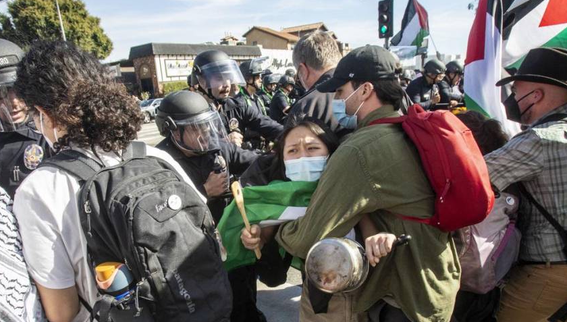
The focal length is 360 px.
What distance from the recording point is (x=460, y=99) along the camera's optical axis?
7357mm

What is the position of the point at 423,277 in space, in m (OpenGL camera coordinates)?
(0.56, -0.46, -1.41)

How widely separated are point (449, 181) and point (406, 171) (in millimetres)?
156

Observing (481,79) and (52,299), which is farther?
(481,79)

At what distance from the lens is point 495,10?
2.90 metres

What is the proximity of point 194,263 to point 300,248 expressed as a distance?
1.34 ft

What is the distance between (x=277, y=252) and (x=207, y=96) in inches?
93.8

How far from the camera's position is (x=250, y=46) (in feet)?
137

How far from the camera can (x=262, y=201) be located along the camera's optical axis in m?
1.69

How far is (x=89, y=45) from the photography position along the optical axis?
33986 millimetres

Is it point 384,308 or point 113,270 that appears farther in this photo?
point 384,308

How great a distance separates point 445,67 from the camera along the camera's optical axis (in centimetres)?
698

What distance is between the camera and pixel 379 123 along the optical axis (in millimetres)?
1551

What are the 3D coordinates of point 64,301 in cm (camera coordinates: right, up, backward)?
(-80, -51, -133)

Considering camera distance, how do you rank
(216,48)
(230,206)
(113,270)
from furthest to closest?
(216,48), (230,206), (113,270)

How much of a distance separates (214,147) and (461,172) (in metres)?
1.74

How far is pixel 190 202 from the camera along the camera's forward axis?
1.43m

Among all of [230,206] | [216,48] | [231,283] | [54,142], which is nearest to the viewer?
[54,142]

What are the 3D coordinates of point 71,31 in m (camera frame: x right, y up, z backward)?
(-19.52, 11.94, -33.62)

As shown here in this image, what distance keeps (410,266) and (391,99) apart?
808 mm

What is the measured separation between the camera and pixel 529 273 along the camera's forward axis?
1.97 metres

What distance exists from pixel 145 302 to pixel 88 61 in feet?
3.20

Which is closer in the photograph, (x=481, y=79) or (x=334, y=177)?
(x=334, y=177)
